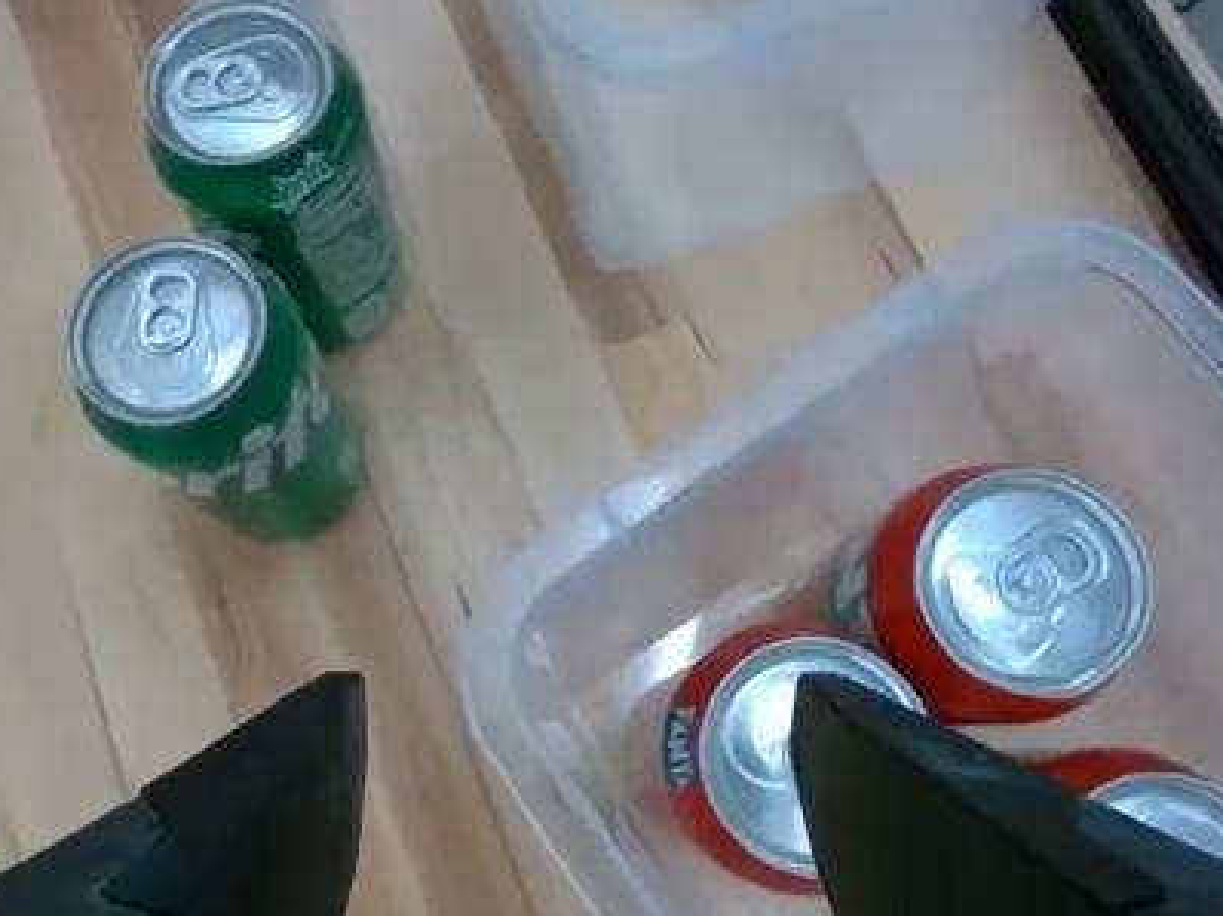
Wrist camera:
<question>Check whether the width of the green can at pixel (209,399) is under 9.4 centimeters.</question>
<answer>yep</answer>
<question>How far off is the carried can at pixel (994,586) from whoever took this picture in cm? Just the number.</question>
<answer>23.3</answer>
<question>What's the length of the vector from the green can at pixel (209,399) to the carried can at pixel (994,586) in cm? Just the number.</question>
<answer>19.9</answer>
